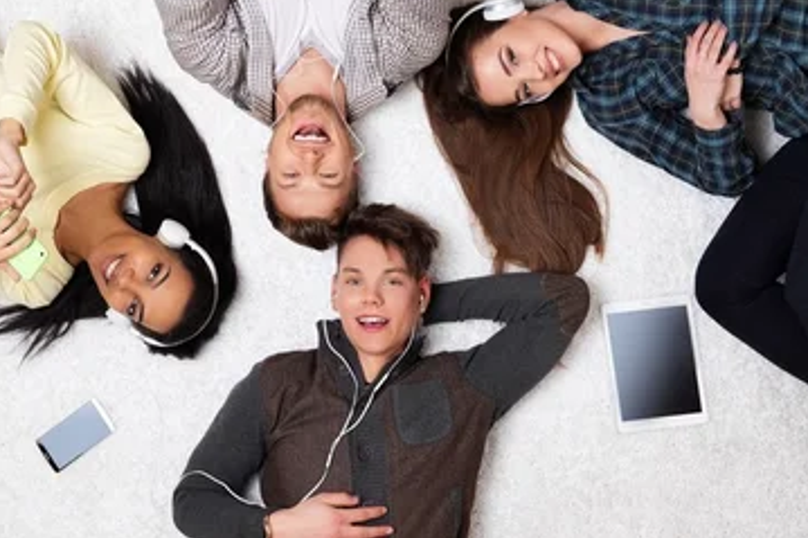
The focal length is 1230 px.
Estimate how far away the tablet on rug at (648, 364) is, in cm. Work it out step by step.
Opposite edges: (647, 304), (663, 426)
True size ≈ 25.1 cm
Size in the image = √((663 - 647)² + (426 - 304)²) = 123 px
Distance = focal length × true size / size in the image = 1230 × 25.1 / 123 = 251.0 cm
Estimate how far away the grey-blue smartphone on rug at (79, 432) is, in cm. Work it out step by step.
Opposite edges: (43, 458), (106, 413)
True size ≈ 15.9 cm
Size in the image = √((106 - 43)² + (458 - 413)²) = 77 px
Distance = focal length × true size / size in the image = 1230 × 15.9 / 77 = 254.0 cm
